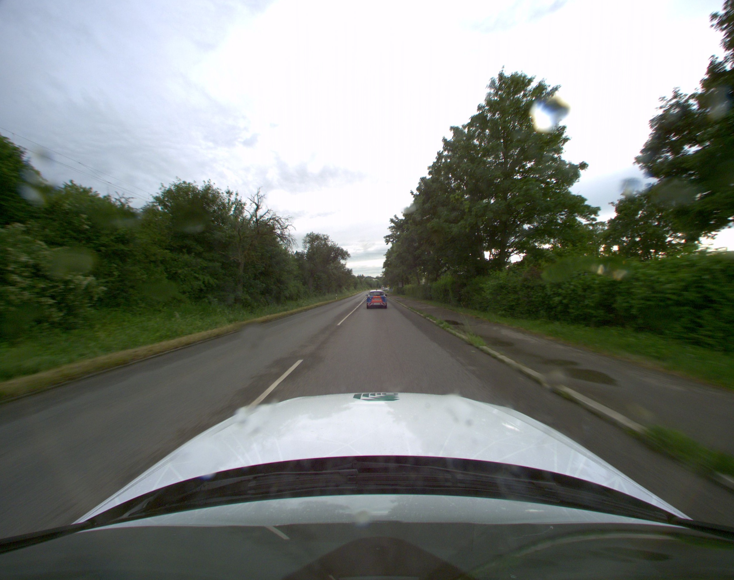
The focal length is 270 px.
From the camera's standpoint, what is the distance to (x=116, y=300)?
1226 centimetres

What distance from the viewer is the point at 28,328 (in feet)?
26.3

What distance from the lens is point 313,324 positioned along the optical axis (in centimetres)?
1270

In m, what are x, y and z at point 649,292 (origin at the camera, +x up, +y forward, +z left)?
(-0.09, 6.26, -6.32)

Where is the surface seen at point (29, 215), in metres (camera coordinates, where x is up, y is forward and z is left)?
(2.70, 10.25, 12.77)

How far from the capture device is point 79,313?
32.4 feet

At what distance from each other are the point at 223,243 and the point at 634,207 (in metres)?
36.7

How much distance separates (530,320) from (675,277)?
479cm

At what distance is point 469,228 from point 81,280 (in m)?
18.3

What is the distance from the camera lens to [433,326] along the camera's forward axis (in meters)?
11.2

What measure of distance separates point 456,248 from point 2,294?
1968 centimetres

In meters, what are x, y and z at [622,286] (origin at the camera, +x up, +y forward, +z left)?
(0.04, 7.17, -6.53)

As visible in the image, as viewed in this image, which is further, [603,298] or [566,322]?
[566,322]

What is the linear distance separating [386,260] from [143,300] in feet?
184

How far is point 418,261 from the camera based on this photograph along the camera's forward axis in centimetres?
3202

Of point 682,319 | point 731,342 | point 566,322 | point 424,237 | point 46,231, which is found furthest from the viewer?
point 424,237

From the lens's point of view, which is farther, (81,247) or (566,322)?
(81,247)

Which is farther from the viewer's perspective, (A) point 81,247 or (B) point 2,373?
(A) point 81,247

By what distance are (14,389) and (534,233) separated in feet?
70.9

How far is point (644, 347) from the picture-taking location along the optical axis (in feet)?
17.9

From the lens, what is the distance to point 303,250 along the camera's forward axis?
46.6m

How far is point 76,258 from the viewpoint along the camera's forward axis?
9.78m

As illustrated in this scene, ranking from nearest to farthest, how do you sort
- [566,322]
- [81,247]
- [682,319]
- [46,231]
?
1. [682,319]
2. [566,322]
3. [46,231]
4. [81,247]
